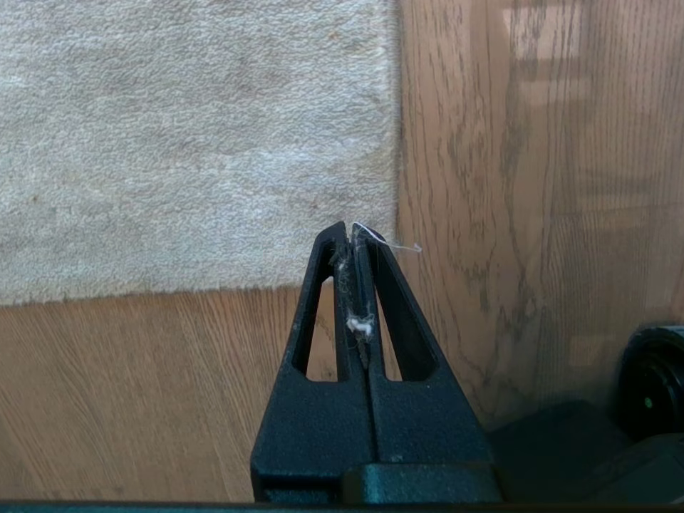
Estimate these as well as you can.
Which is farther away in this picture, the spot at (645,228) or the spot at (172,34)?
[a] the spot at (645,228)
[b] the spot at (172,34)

[a]

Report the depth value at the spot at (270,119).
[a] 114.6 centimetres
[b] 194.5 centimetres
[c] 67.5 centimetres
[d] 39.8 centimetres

[d]

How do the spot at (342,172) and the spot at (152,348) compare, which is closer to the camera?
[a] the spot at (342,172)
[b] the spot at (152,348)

[a]

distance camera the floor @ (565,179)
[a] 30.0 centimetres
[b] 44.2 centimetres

[b]

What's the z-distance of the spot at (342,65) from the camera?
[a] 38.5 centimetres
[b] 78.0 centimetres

[a]

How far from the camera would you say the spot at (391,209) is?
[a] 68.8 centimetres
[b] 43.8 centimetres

[b]

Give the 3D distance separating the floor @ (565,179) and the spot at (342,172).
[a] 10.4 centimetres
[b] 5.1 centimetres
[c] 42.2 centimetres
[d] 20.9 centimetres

[d]

